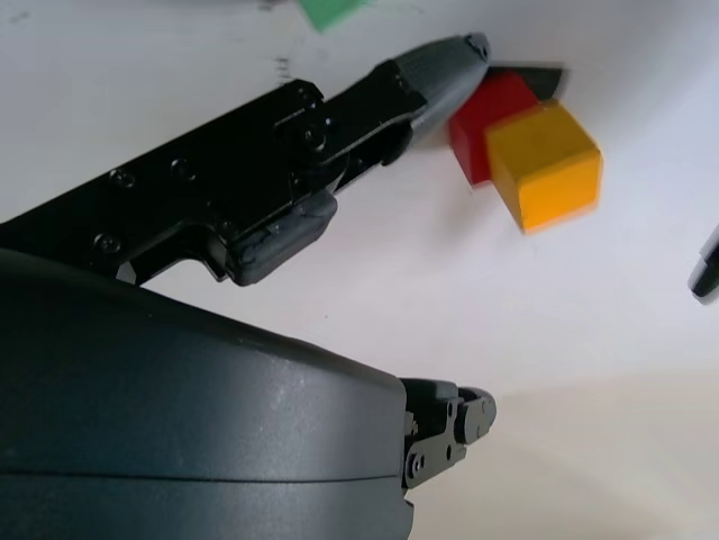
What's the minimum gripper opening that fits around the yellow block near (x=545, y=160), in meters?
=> 0.06 meters.
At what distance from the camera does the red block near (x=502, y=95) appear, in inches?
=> 11 inches.
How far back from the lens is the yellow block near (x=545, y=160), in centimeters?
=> 24 centimeters.
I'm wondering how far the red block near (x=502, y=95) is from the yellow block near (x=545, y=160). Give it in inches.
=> 3 inches.
